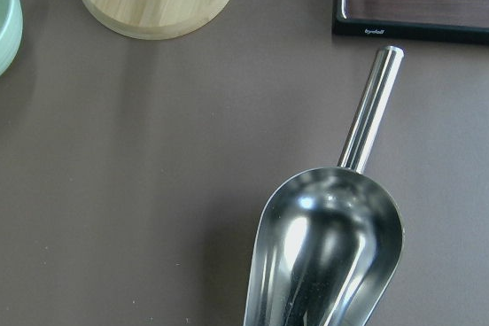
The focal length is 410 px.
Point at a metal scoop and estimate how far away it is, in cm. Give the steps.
Position in the image: (325, 268)
Endpoints: (274, 192), (401, 222)
Apparent span = √((401 - 274)² + (222 - 192)²) = 130 px
Actual span ≈ 8.6 cm
Depth = focal length · actual span / apparent span = 410 · 8.6 / 130 = 27.1 cm
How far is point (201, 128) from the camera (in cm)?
34.1
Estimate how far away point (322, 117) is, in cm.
33.8
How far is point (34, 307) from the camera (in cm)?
31.7
